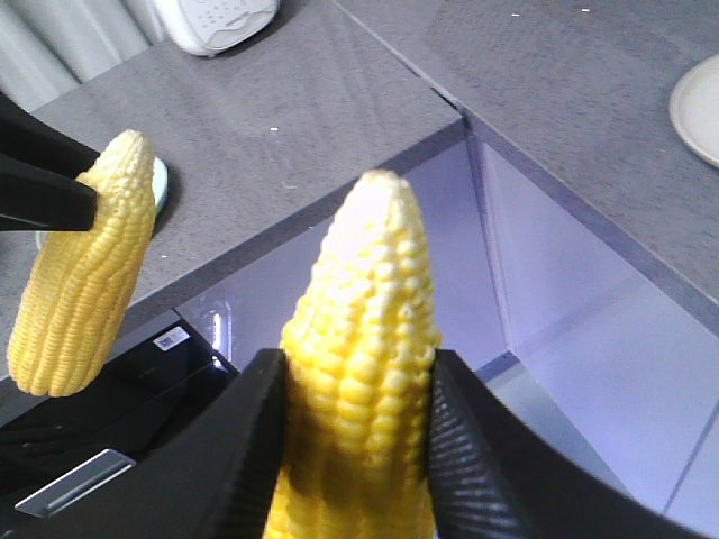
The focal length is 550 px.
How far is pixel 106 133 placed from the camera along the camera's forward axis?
0.92 meters

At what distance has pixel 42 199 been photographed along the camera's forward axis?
230mm

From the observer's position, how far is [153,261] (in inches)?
26.89

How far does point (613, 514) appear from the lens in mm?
64

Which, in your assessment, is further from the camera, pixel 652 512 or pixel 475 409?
pixel 475 409

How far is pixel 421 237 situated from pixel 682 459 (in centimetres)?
71.2

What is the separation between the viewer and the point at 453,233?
0.86 metres

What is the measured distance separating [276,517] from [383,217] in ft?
0.21

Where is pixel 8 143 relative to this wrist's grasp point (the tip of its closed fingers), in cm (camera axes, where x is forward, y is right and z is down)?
(12.9, -15.7, -7.9)

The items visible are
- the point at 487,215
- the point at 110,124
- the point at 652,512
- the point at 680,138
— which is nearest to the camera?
the point at 652,512

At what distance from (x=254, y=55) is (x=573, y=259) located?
0.62 metres

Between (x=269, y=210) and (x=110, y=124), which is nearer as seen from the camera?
(x=269, y=210)

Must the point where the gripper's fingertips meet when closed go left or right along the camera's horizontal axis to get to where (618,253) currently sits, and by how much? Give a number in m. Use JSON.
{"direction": "right", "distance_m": 0.237}

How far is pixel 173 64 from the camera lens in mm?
1009

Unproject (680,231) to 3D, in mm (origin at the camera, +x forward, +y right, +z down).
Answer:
(478, 272, -17)

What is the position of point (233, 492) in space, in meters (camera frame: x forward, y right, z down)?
(0.068, -0.016, 0.029)

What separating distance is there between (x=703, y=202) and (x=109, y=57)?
978mm

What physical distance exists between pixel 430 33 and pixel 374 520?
0.80 m

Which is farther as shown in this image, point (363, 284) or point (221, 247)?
point (221, 247)

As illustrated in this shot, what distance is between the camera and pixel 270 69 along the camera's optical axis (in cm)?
88.2

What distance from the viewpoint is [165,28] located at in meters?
1.02

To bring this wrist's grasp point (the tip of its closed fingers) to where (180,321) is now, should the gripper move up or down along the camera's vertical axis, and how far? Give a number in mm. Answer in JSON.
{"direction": "down", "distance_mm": 57}

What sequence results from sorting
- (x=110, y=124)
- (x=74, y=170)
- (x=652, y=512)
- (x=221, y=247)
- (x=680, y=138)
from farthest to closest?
1. (x=110, y=124)
2. (x=221, y=247)
3. (x=680, y=138)
4. (x=74, y=170)
5. (x=652, y=512)

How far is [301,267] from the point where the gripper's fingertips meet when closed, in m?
0.62

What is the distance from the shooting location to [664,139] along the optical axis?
21.39 inches

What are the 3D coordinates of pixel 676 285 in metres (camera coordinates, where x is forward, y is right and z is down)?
(0.463, 0.261, 0.028)
